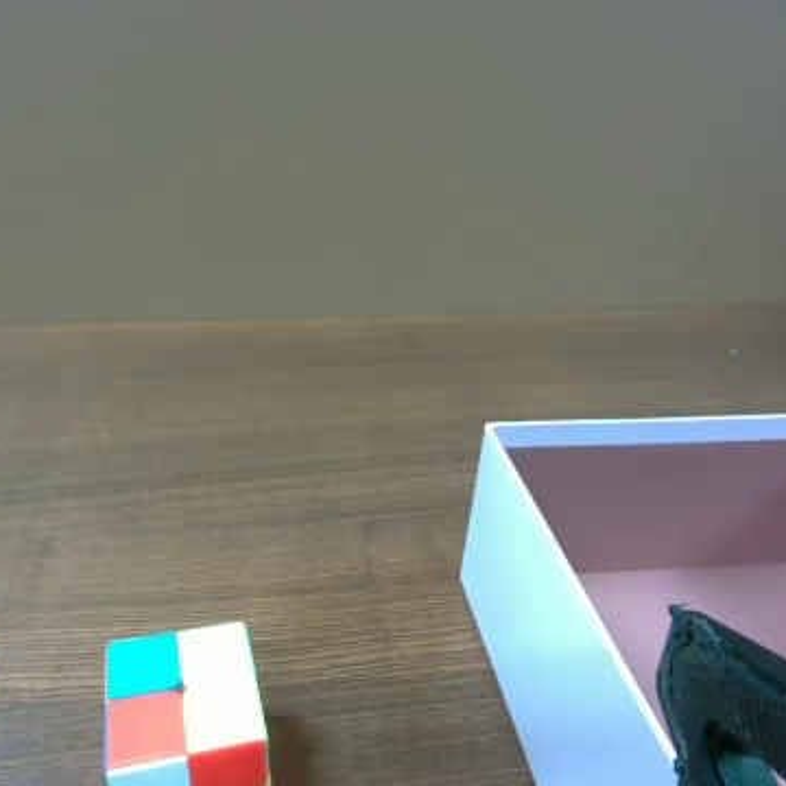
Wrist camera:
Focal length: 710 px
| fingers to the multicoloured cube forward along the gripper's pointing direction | 0.09 m |
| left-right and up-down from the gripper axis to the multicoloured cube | 0.04 m left, 0.12 m down |
